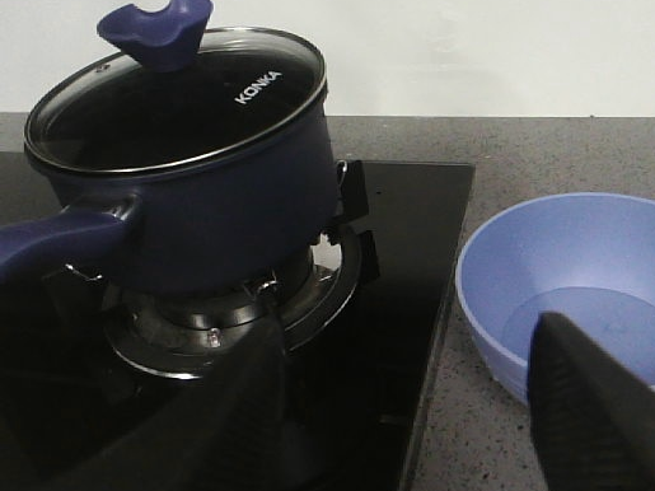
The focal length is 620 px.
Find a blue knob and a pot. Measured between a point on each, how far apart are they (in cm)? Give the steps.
Blue knob: at (159, 27), depth ≈ 34.6 cm
Pot: at (205, 219), depth ≈ 32.3 cm
Gap across the image ≈ 11.0 cm
Depth gap = 34.6 − 32.3 = 2.3 cm
Straight-line distance = √(gap across the image² + depth gap²) = √(11.0² + 2.3²) = 11.2 cm
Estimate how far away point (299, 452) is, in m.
0.33
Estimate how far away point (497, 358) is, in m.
0.29
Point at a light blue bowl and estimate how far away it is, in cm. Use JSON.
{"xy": [611, 283], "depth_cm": 38.5}
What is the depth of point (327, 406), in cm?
35.4
